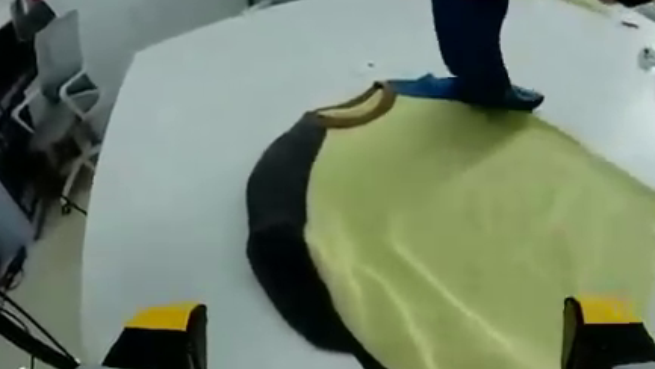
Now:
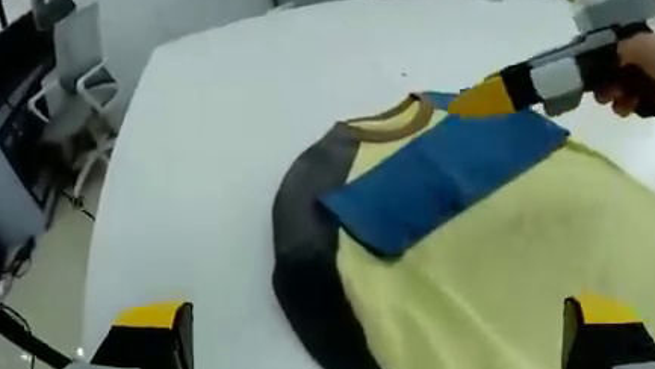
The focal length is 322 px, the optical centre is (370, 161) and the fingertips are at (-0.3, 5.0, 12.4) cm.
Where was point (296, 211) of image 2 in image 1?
[268, 195]
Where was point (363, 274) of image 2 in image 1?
[330, 245]
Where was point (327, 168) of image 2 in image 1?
[296, 154]
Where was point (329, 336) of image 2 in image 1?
[298, 300]
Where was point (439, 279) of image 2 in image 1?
[402, 249]
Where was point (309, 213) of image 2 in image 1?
[279, 196]
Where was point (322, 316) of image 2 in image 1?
[292, 283]
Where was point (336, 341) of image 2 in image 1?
[305, 304]
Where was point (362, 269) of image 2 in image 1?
[328, 241]
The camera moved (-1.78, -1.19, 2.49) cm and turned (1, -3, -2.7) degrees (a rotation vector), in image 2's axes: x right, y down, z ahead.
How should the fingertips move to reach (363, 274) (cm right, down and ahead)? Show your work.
Same point in image 1: (330, 245)
Lens distortion: too large to triangulate
Estimated depth ≈ 23.0 cm
Right of the camera ≈ -0.5 cm
Down from the camera ≈ 8.4 cm
From the fingertips = (right, down, depth) − fingertips = (-0.5, 8.4, 23.0) − (-0.3, 5.0, 12.4) = (-0.2, 3.4, 10.6) cm
Between the fingers? no
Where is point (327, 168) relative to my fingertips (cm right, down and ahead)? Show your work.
Same point in image 1: (296, 154)
Lens distortion: too large to triangulate
Estimated depth ≈ 32.1 cm
Right of the camera = (x − centre x) × depth ÷ focal length = (327 − 370) × 32.1 ÷ 322 = -4.3 cm
Down from the camera = (y − centre y) × depth ÷ focal length = (168 − 161) × 32.1 ÷ 322 = 0.7 cm
From the fingertips = (right, down, depth) − fingertips = (-4.3, 0.7, 32.1) − (-0.3, 5.0, 12.4) = (-4.0, -4.3, 19.7) cm
Between the fingers? no
